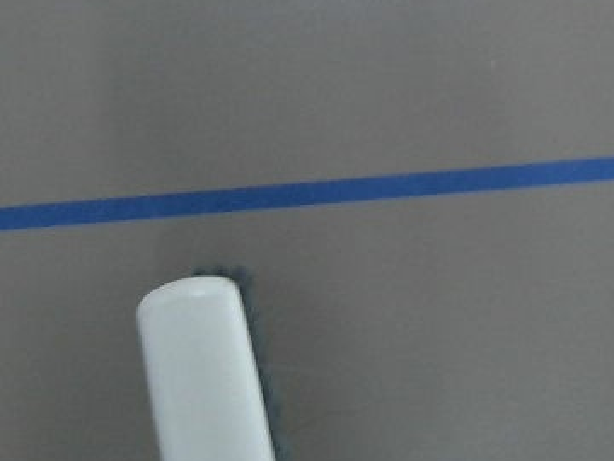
Estimate the distance that separates point x=2, y=185 and point x=495, y=89.
a) 11.2 cm b) 21.8 cm c) 2.9 cm d) 5.7 cm
b)
From where this photo was taken, how far away is point x=379, y=437?
a) 17.1 cm b) 34.1 cm
b)
Say whether point x=495, y=89 is located less than 70 cm from the camera that shot this.
a) No b) Yes
b)
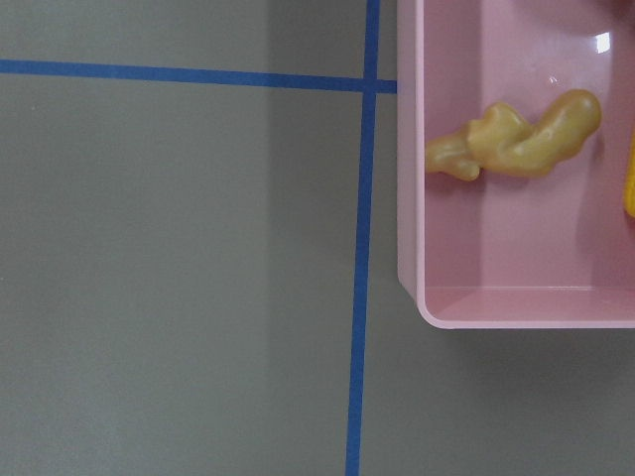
Estimate the distance that separates point x=180, y=395 and point x=603, y=249.
a) 33.0 cm b) 17.4 cm
a)
From where this photo was taken, how far away is point x=63, y=222?
a) 6.6 cm b) 11.3 cm c) 19.4 cm d) 33.3 cm
d)
Say whether point x=448, y=98 is located less than 10 cm from the camera that shot this.
a) No b) Yes
a)
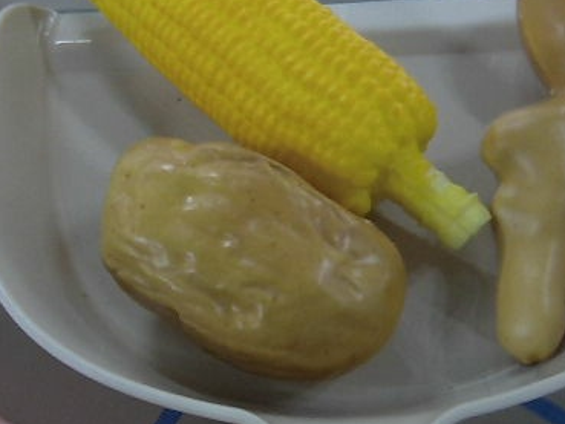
Estimate the distance that separates point x=118, y=267 and point x=527, y=173.
a) 21.8 cm b) 12.3 cm
b)
From where this photo was taken, how far away is point x=228, y=91?
a) 48.0 cm b) 22.6 cm
b)
Say whether point x=403, y=195 is located less than 50 cm from the camera that shot this.
a) Yes b) No
a)
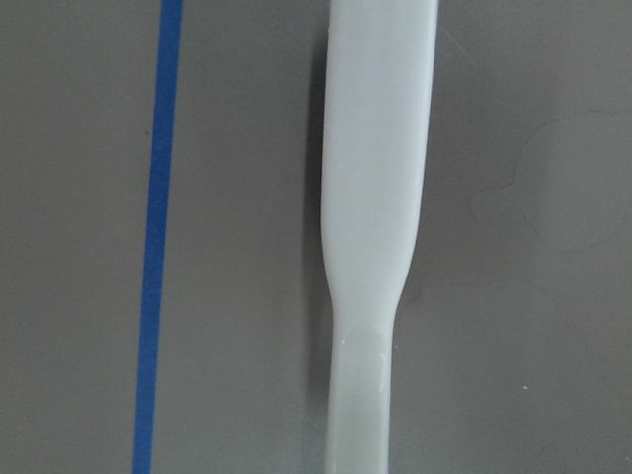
Estimate the distance that separates point x=606, y=82 and point x=548, y=423.
a) 11.9 cm b) 17.5 cm
b)
From where this photo was taken, how far away is point x=243, y=428?
a) 52.1 cm b) 11.5 cm c) 24.4 cm
c)
Say whether point x=606, y=82 is located less than 10 cm from the camera that shot this.
a) Yes b) No
b)
